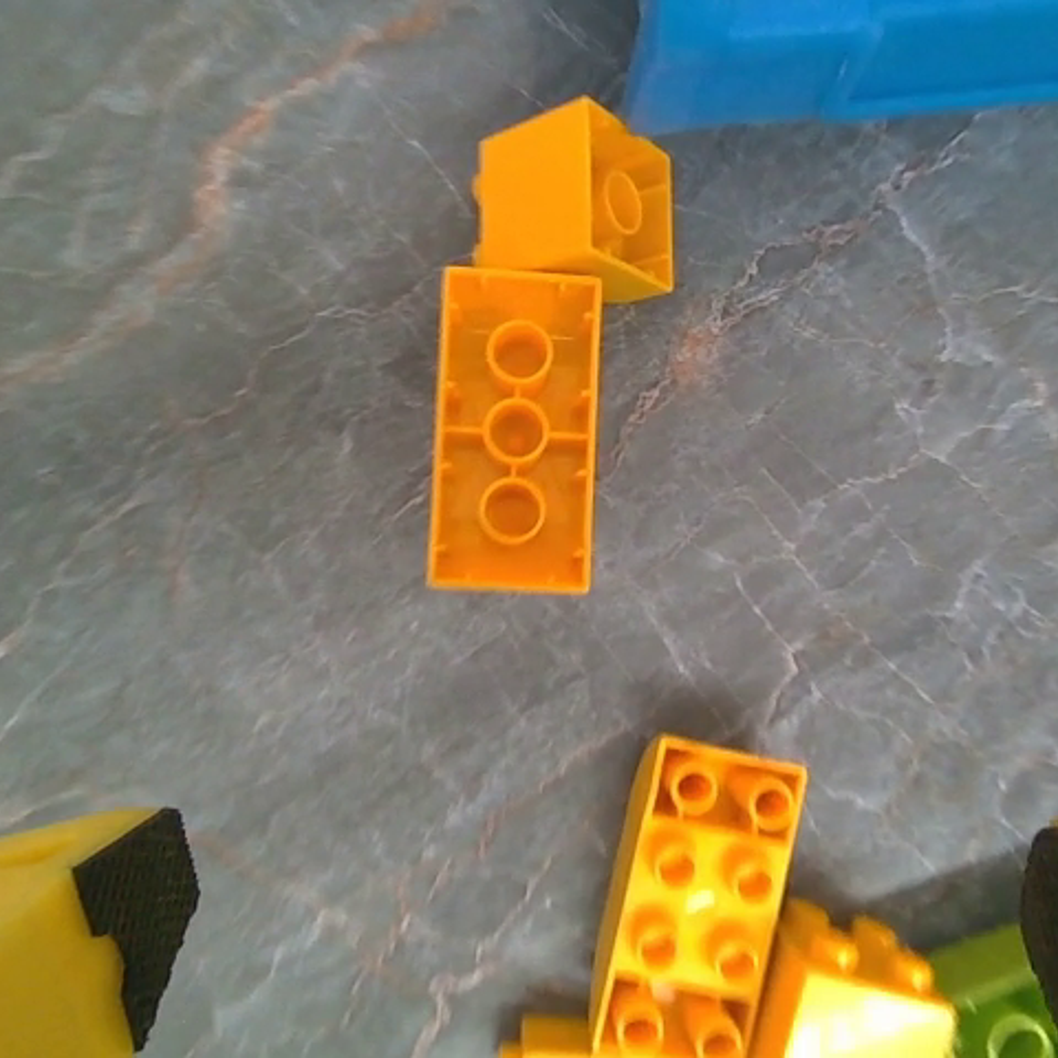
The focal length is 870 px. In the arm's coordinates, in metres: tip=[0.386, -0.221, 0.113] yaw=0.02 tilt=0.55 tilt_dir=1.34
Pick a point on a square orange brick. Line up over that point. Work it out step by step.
Square orange brick: pixel (576, 199)
Spot straight below the gripper: (547, 726)
Gap right in the image ≈ 0.005 m
Gap up in the image ≈ 0.106 m
Image right, in the arm's axes = (cos(yaw), sin(yaw)) = (cos(0.02), sin(0.02)) = (1.000, 0.020)
Image up, in the arm's axes = (-sin(yaw), cos(yaw)) = (-0.020, 1.000)
Move = gap right * image right + gap up * image up = 0.005 * (1.000, 0.020) + 0.106 * (-0.020, 1.000) = (0.003, 0.106) m
Goal = tip + move = (0.386, -0.221) + (0.003, 0.106) = (0.389, -0.115) m
Distance to move = sqrt(0.003^2 + 0.106^2) = 0.106 m
Lined up already (within 0.02 m)? 0.106 >= 0.02, so no
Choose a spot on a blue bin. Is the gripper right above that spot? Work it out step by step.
Blue bin: pixel (895, 56)
Spot straight below the gripper: (547, 726)
Gap right in the image ≈ 0.065 m
Gap up in the image ≈ 0.130 m
Image right, in the arm's axes = (cos(yaw), sin(yaw)) = (cos(0.02), sin(0.02)) = (1.000, 0.020)
Image up, in the arm's axes = (-sin(yaw), cos(yaw)) = (-0.020, 1.000)
Move = gap right * image right + gap up * image up = 0.065 * (1.000, 0.020) + 0.130 * (-0.020, 1.000) = (0.062, 0.131) m
Goal = tip + move = (0.386, -0.221) + (0.062, 0.131) = (0.448, -0.090) m
Distance to move = sqrt(0.062^2 + 0.131^2) = 0.145 m
Lined up (within 0.02 m)? 0.145 >= 0.02, so no
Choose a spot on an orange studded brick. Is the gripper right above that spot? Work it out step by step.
Orange studded brick: pixel (697, 893)
Spot straight below the gripper: (547, 726)
Gap right in the image ≈ 0.028 m
Gap up in the image ≈ -0.032 m
Image right, in the arm's axes = (cos(yaw), sin(yaw)) = (cos(0.02), sin(0.02)) = (1.000, 0.020)
Image up, in the arm's axes = (-sin(yaw), cos(yaw)) = (-0.020, 1.000)
Move = gap right * image right + gap up * image up = 0.028 * (1.000, 0.020) + (-0.032) * (-0.020, 1.000) = (0.029, -0.031) m
Goal = tip + move = (0.386, -0.221) + (0.029, -0.031) = (0.415, -0.252) m
Distance to move = sqrt(0.029^2 + (-0.031)^2) = 0.042 m
Lined up (within 0.02 m)? 0.042 >= 0.02, so no
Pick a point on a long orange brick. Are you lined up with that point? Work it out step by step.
Long orange brick: pixel (514, 430)
Spot straight below the gripper: (547, 726)
Gap right in the image ≈ -0.007 m
Gap up in the image ≈ 0.062 m
Image right, in the arm's axes = (cos(yaw), sin(yaw)) = (cos(0.02), sin(0.02)) = (1.000, 0.020)
Image up, in the arm's axes = (-sin(yaw), cos(yaw)) = (-0.020, 1.000)
Move = gap right * image right + gap up * image up = -0.007 * (1.000, 0.020) + 0.062 * (-0.020, 1.000) = (-0.008, 0.062) m
Goal = tip + move = (0.386, -0.221) + (-0.008, 0.062) = (0.378, -0.159) m
Distance to move = sqrt((-0.008)^2 + 0.062^2) = 0.063 m
Lined up (within 0.02 m)? 0.063 >= 0.02, so no
